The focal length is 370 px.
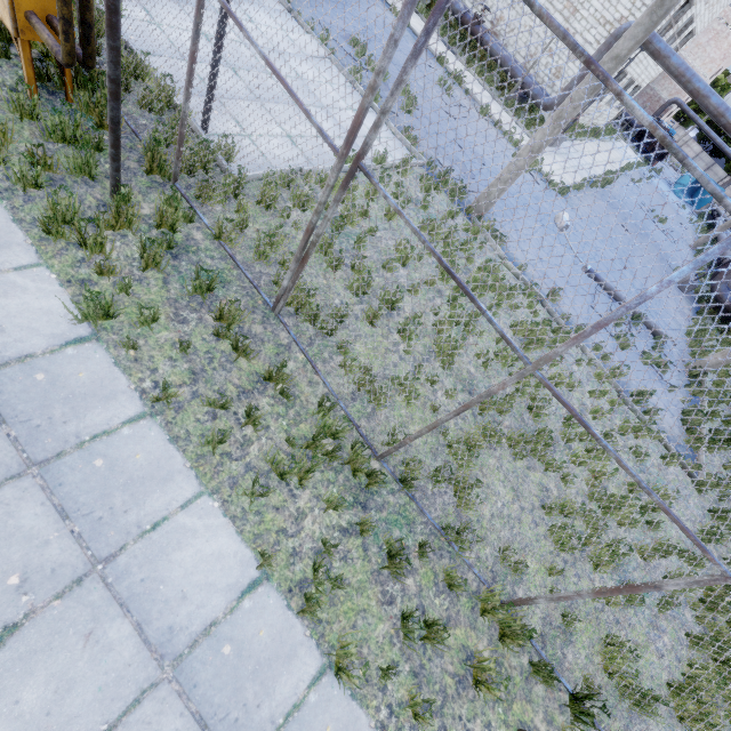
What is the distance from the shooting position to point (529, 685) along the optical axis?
14.3 ft

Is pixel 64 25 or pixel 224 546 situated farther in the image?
pixel 64 25

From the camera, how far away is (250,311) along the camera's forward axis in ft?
15.0

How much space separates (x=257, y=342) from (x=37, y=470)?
247 cm

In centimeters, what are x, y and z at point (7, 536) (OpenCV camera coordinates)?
(-277, 132, 283)

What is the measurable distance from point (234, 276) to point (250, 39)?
102 inches

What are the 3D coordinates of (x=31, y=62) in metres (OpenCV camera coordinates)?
(-4.16, -3.78, 4.55)

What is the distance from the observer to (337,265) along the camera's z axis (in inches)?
239

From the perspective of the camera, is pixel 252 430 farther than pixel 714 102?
No

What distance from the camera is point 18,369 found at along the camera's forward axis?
3373 millimetres

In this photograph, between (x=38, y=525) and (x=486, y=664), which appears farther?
(x=486, y=664)

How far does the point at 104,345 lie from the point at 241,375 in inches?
55.6

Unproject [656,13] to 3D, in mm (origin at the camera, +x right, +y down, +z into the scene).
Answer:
(5328, -6458, 6699)

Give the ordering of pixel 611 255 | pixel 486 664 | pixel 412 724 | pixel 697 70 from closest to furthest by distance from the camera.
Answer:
pixel 412 724 < pixel 486 664 < pixel 611 255 < pixel 697 70

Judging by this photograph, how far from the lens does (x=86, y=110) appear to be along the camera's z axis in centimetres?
507

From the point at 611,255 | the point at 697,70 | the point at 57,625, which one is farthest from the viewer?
the point at 697,70

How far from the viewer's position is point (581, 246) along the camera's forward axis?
45.6ft

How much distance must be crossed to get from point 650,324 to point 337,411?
13.0 metres

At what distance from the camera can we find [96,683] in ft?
8.84

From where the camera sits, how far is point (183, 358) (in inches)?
165

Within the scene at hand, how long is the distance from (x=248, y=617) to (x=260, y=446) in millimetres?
1608

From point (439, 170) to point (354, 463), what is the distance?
30.2 ft

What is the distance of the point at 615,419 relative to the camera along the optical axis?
28.2ft
